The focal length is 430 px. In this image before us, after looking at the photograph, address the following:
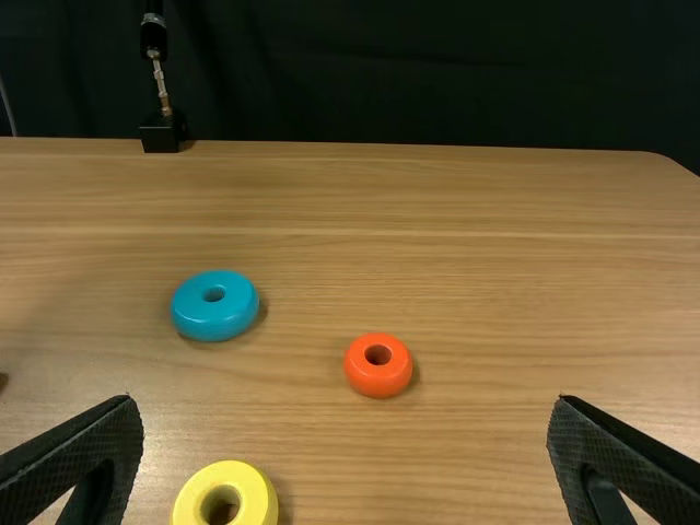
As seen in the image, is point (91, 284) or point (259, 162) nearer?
point (91, 284)

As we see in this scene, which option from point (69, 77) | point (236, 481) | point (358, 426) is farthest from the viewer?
point (69, 77)

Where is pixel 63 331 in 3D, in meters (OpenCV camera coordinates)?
(-0.201, 0.049, 0.303)

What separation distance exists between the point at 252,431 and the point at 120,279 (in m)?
0.190

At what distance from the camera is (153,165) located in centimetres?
52.9

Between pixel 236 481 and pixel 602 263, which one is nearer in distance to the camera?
pixel 236 481

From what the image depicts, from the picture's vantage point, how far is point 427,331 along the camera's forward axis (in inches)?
12.31

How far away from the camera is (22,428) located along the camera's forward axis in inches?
9.58

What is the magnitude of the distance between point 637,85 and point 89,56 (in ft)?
2.744

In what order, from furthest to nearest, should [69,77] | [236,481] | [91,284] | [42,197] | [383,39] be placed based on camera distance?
[69,77]
[383,39]
[42,197]
[91,284]
[236,481]

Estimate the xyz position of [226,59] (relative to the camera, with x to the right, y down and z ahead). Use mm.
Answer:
(-179, -317, 651)

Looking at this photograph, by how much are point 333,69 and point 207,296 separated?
475 millimetres

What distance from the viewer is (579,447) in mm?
82

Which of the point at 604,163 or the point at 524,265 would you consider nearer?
the point at 524,265

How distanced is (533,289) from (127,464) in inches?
13.26

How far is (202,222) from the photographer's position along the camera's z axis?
42.5 centimetres

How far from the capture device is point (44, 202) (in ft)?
1.477

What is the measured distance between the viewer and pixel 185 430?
0.245m

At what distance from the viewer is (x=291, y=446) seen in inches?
9.38

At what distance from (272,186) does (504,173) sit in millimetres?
291

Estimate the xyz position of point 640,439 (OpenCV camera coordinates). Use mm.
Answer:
(49, 29, 69)

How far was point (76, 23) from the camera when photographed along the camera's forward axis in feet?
2.033

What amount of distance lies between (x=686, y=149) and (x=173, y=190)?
2.573ft
